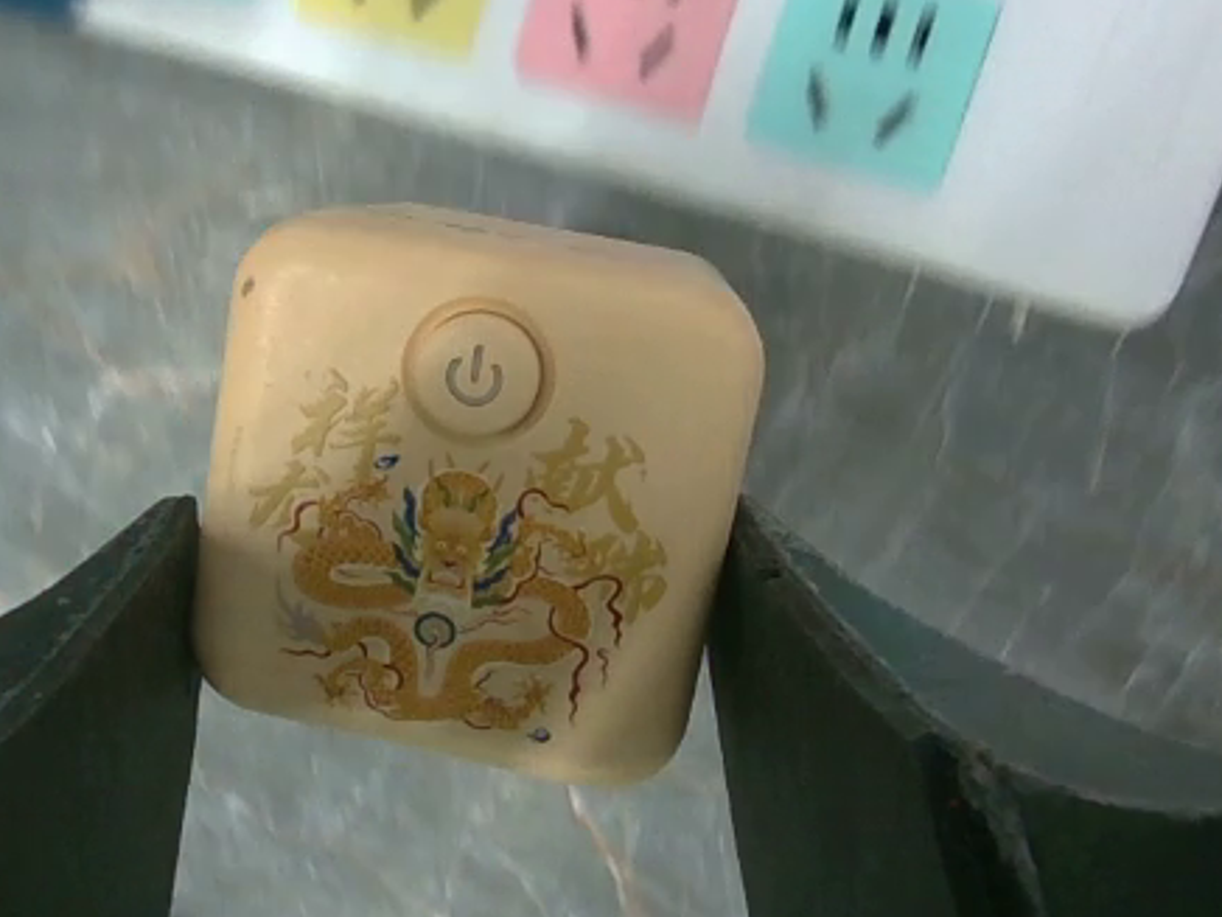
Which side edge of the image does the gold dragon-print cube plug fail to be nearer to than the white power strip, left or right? right
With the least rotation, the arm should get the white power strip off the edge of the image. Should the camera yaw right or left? left
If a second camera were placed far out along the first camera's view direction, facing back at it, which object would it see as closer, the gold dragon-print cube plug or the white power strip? the white power strip
